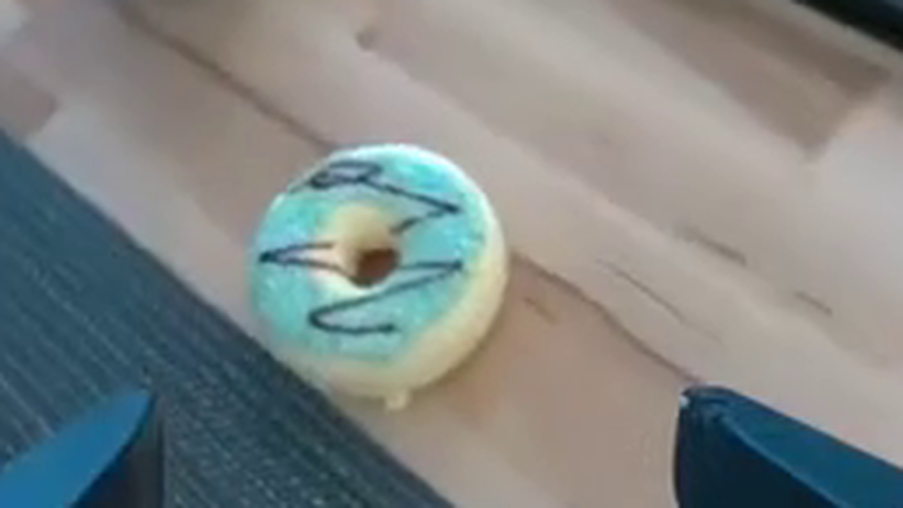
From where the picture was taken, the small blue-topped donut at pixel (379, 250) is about 14.2 inches away.
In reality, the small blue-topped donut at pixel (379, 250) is 3.2 inches wide.
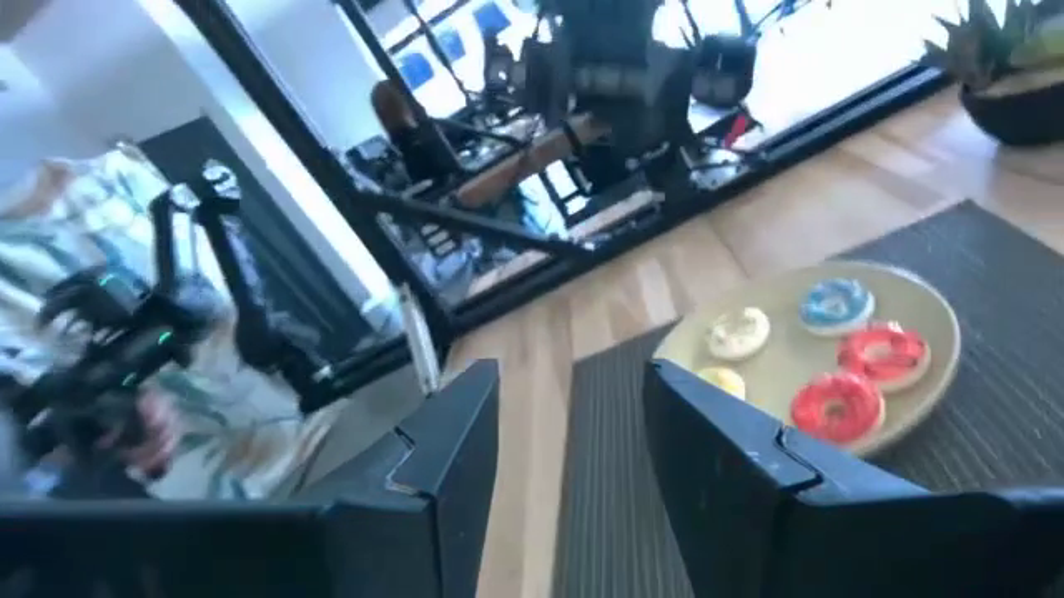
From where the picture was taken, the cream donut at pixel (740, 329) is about 16.3 inches away.
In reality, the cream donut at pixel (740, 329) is 1.8 inches wide.
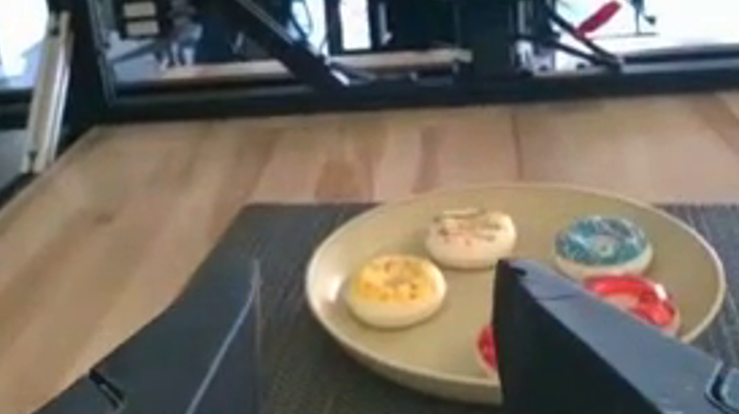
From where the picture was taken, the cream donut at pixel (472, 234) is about 19.0 inches away.
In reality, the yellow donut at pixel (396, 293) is 2.0 inches wide.
